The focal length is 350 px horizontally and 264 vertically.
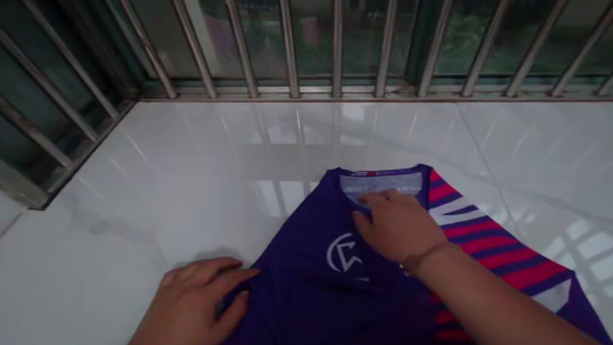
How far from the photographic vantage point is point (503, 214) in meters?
0.567

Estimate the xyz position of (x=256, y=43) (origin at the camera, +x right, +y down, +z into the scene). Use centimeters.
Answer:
(-67.6, -233.1, 462.5)

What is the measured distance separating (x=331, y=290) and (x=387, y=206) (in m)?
0.165

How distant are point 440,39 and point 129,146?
0.795 m

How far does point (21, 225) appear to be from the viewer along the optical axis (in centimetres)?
60.5

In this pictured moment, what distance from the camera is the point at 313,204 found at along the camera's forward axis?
0.601m

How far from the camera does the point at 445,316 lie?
0.453 metres

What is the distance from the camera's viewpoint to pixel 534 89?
2.635 feet

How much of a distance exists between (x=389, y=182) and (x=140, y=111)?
2.094 ft

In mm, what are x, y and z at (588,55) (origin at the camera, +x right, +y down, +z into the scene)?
(607, -333, 718)

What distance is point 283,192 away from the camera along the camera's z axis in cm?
124.8

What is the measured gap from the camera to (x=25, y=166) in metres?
0.622

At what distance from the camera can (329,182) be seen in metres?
0.627

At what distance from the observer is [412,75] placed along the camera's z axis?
0.833m

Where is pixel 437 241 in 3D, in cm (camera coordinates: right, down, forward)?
(15.5, 10.5, 42.4)

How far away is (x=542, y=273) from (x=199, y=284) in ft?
1.493
